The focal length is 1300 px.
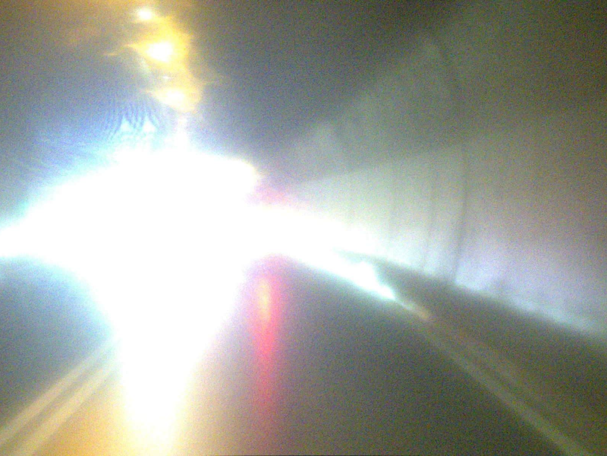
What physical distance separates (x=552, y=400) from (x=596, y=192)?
533 centimetres

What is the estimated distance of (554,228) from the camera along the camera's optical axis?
16.3 metres

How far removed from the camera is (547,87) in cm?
1679

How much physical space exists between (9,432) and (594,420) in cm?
391

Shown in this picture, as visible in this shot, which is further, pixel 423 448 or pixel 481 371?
pixel 481 371

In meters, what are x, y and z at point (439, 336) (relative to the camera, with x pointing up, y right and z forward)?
(-1.29, 1.61, 15.49)

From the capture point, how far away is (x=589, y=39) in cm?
1446

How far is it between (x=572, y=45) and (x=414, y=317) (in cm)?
498

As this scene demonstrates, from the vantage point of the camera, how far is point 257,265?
30.2m

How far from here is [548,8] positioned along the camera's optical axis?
1622cm

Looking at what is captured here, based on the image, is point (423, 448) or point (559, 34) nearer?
point (423, 448)

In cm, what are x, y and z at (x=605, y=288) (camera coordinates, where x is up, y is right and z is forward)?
(-63, 318, 1366)

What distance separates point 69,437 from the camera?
8.65 metres

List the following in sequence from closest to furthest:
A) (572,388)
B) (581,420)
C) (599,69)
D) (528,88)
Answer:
1. (581,420)
2. (572,388)
3. (599,69)
4. (528,88)

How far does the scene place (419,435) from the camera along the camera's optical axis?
884 cm

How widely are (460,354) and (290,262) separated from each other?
16609mm

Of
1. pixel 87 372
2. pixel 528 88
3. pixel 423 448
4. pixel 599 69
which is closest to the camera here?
pixel 423 448

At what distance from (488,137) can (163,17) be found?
6475 mm

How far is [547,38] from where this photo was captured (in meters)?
16.3

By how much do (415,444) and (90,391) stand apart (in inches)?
126

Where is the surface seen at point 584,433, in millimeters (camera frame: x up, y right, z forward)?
(-1342, 1849, 8542)

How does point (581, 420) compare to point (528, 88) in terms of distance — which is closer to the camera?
point (581, 420)

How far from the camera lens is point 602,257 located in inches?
551
